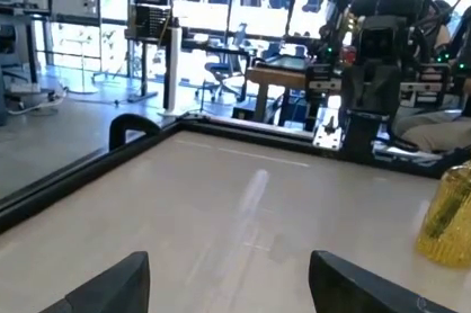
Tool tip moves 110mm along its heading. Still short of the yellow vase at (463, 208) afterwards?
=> yes
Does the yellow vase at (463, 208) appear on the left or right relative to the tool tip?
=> right
